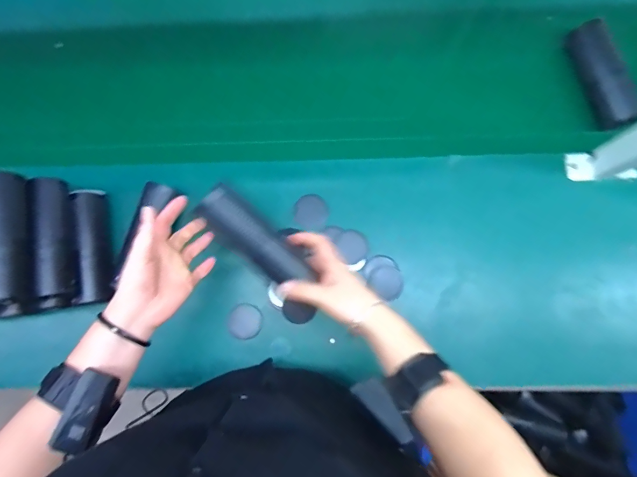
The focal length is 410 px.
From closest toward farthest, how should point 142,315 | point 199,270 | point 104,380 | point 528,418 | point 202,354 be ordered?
point 104,380 → point 142,315 → point 199,270 → point 202,354 → point 528,418

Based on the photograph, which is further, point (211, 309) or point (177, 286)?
point (211, 309)

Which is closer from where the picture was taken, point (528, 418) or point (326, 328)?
point (326, 328)

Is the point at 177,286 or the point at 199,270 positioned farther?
the point at 199,270

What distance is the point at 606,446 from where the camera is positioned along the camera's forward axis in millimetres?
930

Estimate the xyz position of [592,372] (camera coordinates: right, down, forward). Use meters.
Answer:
(0.391, 0.192, 0.602)

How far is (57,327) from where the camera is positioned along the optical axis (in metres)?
0.616

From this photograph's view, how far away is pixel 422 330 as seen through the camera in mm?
590

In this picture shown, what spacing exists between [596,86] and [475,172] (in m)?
0.228

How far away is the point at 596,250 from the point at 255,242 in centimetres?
51.9

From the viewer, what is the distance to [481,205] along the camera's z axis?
63.5 centimetres

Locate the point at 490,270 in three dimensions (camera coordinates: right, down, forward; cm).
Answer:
(25.9, 4.9, 63.1)

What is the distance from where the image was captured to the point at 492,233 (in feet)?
2.071

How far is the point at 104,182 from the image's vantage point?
632 mm

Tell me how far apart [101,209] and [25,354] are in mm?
249

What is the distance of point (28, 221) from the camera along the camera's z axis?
20.76 inches

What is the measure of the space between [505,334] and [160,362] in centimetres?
51.0

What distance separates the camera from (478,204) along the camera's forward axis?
0.636 meters

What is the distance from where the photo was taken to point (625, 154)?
567 mm

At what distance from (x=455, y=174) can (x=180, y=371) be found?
0.509m

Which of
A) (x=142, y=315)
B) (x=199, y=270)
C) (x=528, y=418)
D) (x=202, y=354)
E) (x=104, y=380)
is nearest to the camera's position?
(x=104, y=380)

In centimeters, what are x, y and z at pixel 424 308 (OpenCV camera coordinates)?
(15.2, 10.1, 60.0)

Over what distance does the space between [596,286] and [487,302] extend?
0.550 ft
